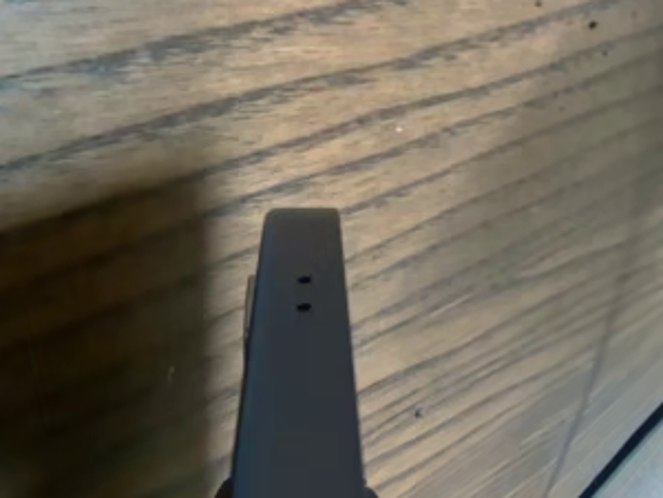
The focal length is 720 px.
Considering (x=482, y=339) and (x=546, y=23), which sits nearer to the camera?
(x=546, y=23)

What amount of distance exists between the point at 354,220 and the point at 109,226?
1.70 inches

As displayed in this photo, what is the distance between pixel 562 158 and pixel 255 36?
0.302 feet

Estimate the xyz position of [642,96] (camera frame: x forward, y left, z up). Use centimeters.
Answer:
(17.4, -7.4, 3.6)

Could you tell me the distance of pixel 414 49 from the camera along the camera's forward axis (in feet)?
0.355

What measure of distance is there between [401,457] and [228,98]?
0.103 meters

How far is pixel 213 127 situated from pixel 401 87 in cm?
3.5

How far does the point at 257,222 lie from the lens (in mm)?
99

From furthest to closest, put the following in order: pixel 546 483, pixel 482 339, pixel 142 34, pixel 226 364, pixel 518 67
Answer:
pixel 546 483 > pixel 482 339 > pixel 518 67 > pixel 226 364 > pixel 142 34

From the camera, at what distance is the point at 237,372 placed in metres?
0.110

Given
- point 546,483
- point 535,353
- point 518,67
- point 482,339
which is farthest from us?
point 546,483

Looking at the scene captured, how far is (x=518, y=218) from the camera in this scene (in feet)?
0.505

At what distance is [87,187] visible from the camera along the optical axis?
0.257 ft

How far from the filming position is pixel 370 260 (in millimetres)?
122

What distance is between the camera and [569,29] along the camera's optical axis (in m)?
0.137

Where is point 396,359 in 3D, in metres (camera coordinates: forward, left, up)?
(0.142, -0.013, -0.022)

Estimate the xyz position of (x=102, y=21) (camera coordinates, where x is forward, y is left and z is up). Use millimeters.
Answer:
(72, 23, 23)

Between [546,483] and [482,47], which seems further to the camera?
[546,483]

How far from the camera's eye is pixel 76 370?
87 mm

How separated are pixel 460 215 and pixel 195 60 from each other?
7.0cm

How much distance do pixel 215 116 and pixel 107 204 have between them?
0.017m

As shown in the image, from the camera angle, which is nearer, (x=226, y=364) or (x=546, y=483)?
(x=226, y=364)

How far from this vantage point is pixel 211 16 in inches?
3.19
